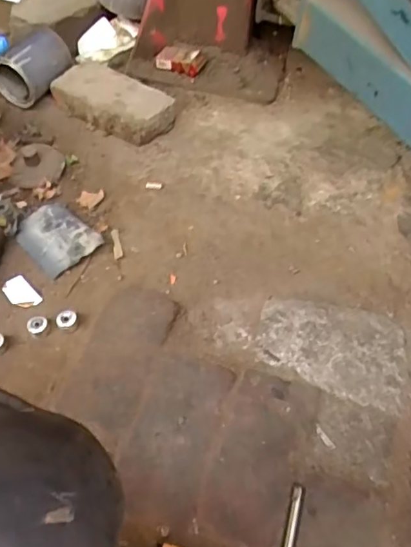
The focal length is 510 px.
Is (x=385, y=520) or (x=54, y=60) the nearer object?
(x=385, y=520)

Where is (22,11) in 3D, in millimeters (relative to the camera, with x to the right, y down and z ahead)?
(-403, -575, 1154)

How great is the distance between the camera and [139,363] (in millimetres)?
759

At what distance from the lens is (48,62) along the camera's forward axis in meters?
1.075

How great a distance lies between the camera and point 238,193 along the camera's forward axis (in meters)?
0.955

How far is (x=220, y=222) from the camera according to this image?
0.957 m

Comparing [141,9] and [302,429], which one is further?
[141,9]

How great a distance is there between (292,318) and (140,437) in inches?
11.48

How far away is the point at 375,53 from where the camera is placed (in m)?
0.773

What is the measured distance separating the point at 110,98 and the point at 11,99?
0.850 ft

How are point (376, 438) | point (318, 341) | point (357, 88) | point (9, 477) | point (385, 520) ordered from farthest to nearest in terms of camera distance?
point (357, 88)
point (318, 341)
point (376, 438)
point (385, 520)
point (9, 477)

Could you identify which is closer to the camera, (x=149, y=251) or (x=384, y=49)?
(x=384, y=49)

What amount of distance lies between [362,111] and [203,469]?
0.791 metres

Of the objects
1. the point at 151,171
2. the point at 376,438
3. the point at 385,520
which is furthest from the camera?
the point at 151,171

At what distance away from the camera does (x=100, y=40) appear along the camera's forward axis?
3.881 ft

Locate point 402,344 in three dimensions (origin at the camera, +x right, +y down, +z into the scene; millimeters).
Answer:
(301, 109, 783)

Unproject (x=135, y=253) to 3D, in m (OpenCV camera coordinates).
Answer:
(-0.122, -0.035, 0.905)

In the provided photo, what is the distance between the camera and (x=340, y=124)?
1.042m

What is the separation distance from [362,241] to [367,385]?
299 mm

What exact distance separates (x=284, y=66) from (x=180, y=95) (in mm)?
235

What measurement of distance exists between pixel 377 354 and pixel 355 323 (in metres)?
0.059

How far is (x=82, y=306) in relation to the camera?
82.5 centimetres

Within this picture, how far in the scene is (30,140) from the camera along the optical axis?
1089mm
